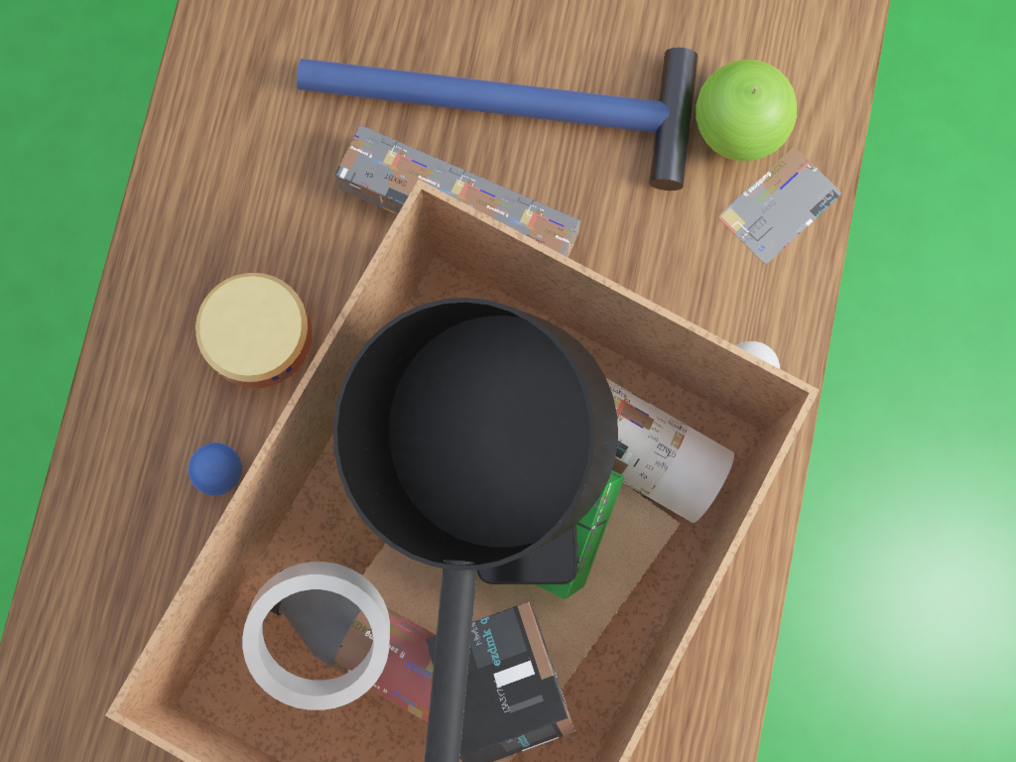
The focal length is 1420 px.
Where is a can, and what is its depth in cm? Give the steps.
Location: (254, 330)
Endpoints: (213, 289), (295, 371)
Apparent size = sqrt((295 - 213)^2 + (371 - 289)^2) = 116 px
Physical size ≈ 8.8 cm
Depth = focal length * physical size / apparent size = 1420 * 8.8 / 116 = 107.7 cm
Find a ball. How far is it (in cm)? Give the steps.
Location: (214, 468)
Endpoints: (215, 443), (215, 495)
Apparent size = 495 - 443 = 52 px
Physical size ≈ 3.9 cm
Depth = focal length * physical size / apparent size = 1420 * 3.9 / 52 = 106.5 cm
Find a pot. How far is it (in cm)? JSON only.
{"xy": [470, 456], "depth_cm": 97.5}
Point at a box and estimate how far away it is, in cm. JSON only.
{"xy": [509, 688], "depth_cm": 91.8}
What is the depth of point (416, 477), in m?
0.98
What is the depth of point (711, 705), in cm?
105.3
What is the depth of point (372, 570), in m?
1.04
